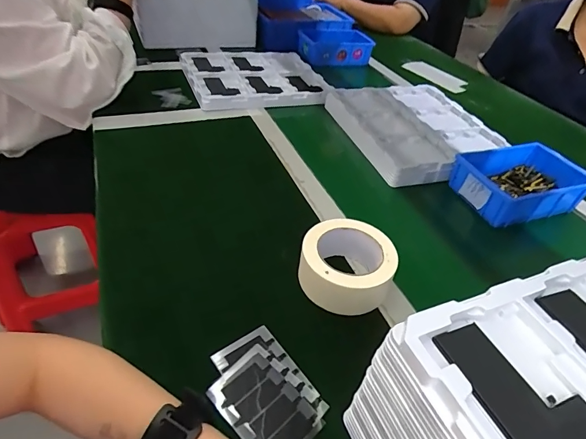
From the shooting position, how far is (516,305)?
0.285 meters

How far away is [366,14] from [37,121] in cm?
108.8

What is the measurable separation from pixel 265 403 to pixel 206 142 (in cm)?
53.8

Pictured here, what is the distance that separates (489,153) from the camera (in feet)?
2.167

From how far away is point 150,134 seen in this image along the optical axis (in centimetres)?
75.4

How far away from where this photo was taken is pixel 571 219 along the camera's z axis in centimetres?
63.3

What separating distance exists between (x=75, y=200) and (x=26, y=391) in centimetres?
70.2

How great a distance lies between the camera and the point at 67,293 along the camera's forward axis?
1.080 metres

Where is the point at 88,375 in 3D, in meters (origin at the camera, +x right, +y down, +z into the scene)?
(-0.168, 0.128, 0.313)

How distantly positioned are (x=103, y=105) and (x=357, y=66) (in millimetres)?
703

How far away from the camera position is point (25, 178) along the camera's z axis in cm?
84.7

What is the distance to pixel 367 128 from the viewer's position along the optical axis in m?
0.731

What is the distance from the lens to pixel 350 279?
415 mm

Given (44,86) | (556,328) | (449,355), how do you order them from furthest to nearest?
(44,86) → (556,328) → (449,355)

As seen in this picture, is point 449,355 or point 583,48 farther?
point 583,48

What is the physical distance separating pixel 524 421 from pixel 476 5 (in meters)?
1.992

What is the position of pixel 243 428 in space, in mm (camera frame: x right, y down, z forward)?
(-43, 183, 332)

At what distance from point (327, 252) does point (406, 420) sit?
264 mm

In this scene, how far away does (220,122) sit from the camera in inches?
31.36

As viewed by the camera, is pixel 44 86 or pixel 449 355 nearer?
pixel 449 355

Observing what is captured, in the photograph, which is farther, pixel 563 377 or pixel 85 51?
pixel 85 51

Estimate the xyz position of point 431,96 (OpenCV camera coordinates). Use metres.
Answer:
(0.327, -0.291, 0.898)

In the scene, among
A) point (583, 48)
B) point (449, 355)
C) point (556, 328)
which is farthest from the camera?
point (583, 48)
